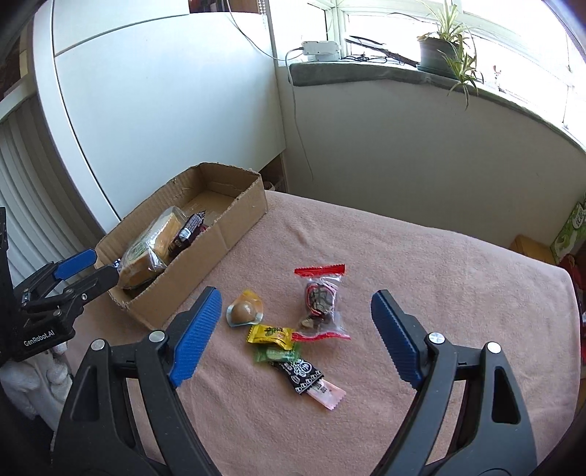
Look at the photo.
Operator: Tell me how far it is between the spot at pixel 203,249 and the spot at pixel 267,223. Answer in mm. A rough figure will do. Digits only.
Robot: 112
Operator: Need the camera-distance difference: the spot at pixel 287,144 minus the spot at pixel 222,52. Answer in mm. A rough figure will do. Digits only.
Robot: 366
Operator: Depth reading at the spot at pixel 267,223 (mm)? A rough figure will do. Digits only.
Robot: 332
Operator: I'd like to know how much farther the spot at pixel 484,201 is than the spot at pixel 320,368 from where the camera is. Answer in mm. A rough figure will do. Digits only.
Robot: 353
Operator: distance the spot at pixel 222,52 and the spot at pixel 484,201
Answer in mm. A rough figure will do. Digits only.
Robot: 879
Operator: Could you work out the distance between the spot at pixel 287,144 and the spot at pixel 410,297 (mm)? A rough figure will do. Digits only.
Robot: 695
Operator: Could you estimate how far the spot at pixel 203,249 is from the camera (mm)? A rough figure will do. Digits only.
Robot: 250
